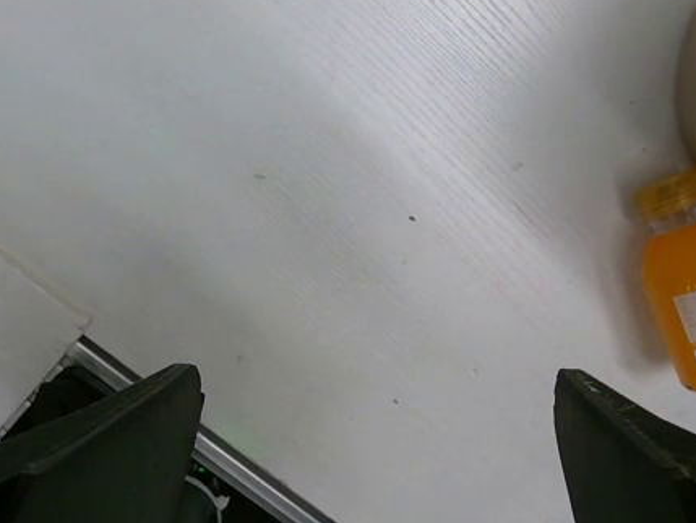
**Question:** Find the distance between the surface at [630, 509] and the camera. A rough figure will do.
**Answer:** around 9 cm

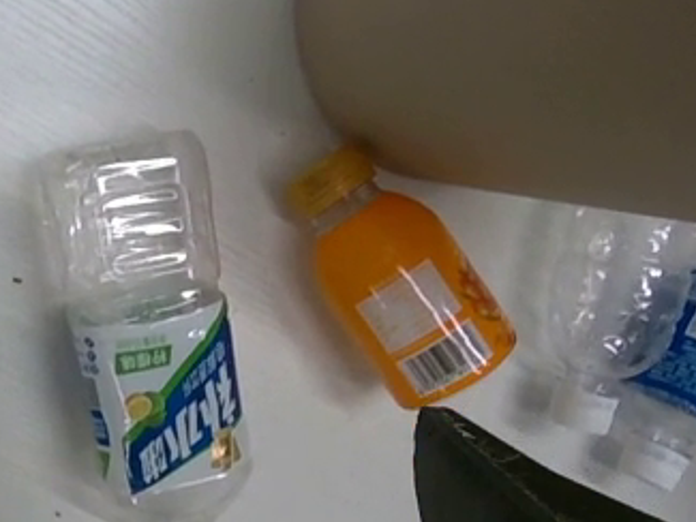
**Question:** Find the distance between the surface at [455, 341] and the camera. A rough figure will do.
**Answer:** around 37 cm

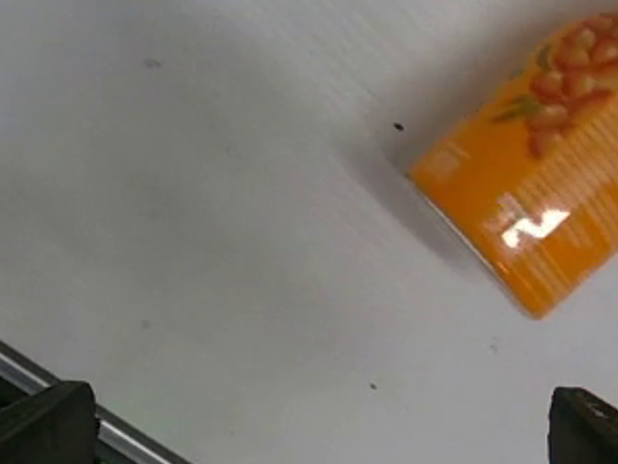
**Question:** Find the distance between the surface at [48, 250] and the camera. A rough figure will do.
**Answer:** around 32 cm

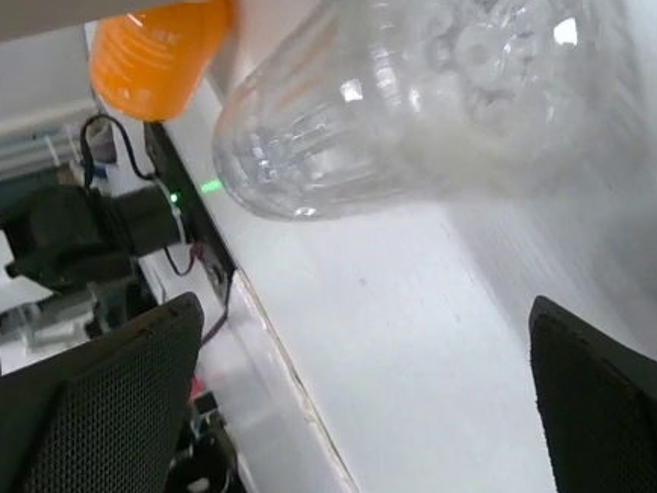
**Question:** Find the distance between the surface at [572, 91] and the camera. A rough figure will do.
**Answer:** around 14 cm

